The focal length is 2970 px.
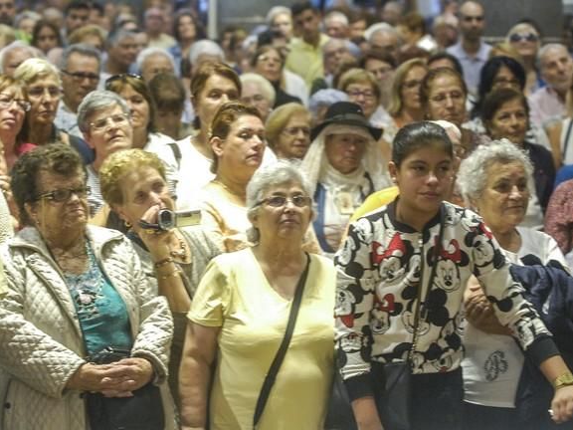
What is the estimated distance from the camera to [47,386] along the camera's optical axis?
10.8 m

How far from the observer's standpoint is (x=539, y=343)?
11.2 meters

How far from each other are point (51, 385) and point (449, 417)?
1.52m

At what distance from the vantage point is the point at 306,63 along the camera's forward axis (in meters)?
24.9

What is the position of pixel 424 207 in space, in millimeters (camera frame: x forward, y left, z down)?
(10815, -501, -27)

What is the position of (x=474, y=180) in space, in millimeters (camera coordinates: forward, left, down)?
(12456, -785, -144)

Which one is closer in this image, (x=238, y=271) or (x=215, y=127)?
(x=238, y=271)

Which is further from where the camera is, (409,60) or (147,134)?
(409,60)

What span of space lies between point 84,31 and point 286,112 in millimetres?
7058

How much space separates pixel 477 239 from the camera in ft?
36.1

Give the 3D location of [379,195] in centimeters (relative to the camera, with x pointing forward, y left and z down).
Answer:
(1278, -40, -8)

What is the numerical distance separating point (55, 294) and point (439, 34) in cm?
1648

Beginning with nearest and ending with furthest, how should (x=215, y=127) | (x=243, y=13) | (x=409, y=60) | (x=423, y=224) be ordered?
(x=423, y=224)
(x=215, y=127)
(x=409, y=60)
(x=243, y=13)

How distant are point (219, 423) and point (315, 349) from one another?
479 millimetres

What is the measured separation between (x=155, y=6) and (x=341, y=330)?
19.3 m

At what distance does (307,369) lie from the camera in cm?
1116

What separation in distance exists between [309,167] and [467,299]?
3.58 metres

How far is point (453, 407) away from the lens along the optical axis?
438 inches

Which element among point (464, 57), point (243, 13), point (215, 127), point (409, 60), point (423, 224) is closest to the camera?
point (423, 224)

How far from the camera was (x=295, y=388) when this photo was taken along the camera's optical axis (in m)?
11.1

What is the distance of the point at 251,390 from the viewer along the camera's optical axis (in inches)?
439

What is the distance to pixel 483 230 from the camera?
11050 mm

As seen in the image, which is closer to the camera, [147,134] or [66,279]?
[66,279]
